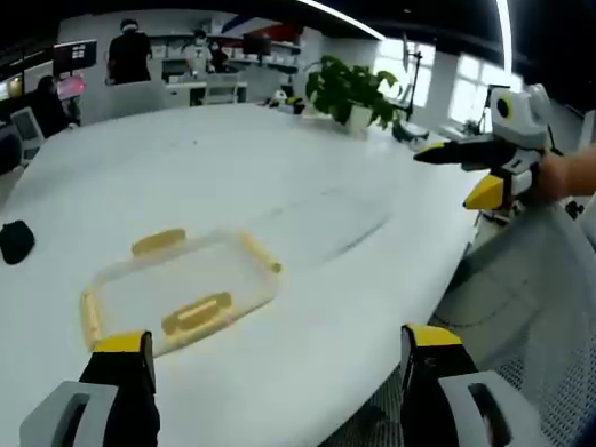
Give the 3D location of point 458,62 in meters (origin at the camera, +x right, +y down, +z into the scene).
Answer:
(3.388, -3.237, 3.336)

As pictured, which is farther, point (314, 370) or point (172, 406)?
point (314, 370)

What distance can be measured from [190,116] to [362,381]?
0.97m

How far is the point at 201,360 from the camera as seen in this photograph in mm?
155

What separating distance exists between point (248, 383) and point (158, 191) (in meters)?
0.32

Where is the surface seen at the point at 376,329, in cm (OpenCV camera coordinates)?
(7.6, 10.0, 20.6)

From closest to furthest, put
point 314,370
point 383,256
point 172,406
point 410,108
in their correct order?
point 172,406 → point 314,370 → point 383,256 → point 410,108

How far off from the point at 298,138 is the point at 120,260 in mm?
577

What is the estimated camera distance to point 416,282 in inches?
10.41

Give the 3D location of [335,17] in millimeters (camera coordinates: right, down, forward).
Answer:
(962, -4532, 3911)

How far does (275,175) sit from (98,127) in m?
0.82

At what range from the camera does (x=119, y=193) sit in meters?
0.32

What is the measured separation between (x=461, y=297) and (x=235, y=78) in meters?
3.15

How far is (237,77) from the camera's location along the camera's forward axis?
2.58 metres

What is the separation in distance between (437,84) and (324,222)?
541.7cm

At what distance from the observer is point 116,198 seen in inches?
12.04

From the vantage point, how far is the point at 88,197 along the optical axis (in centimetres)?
29.4

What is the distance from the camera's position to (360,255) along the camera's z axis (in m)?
0.29

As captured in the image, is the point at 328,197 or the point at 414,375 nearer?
the point at 414,375

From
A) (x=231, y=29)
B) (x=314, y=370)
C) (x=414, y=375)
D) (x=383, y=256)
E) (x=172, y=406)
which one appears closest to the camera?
(x=414, y=375)

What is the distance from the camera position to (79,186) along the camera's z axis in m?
0.31

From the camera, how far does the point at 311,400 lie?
0.14 m
